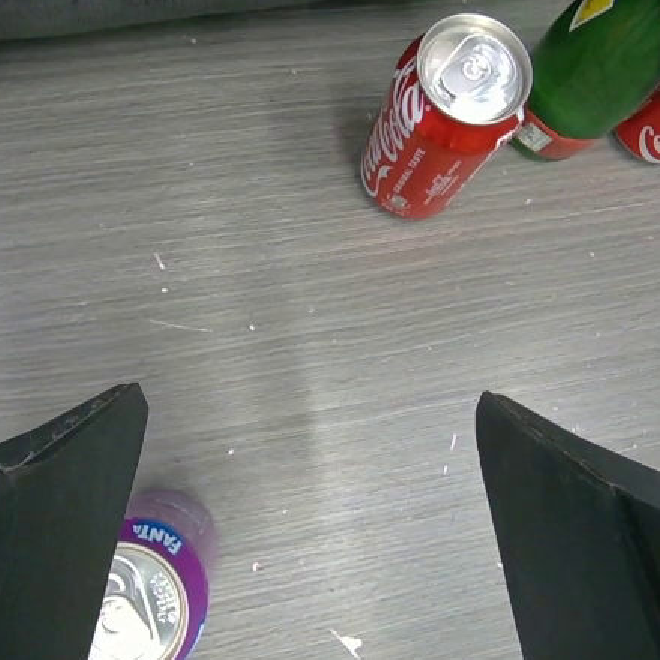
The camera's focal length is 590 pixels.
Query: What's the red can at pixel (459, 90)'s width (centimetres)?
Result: 6.0
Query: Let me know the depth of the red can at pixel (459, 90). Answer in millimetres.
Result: 257
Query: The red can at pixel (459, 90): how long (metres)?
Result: 0.113
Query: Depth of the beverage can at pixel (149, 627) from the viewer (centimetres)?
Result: 21.3
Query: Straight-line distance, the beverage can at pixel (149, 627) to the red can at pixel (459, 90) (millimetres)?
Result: 252
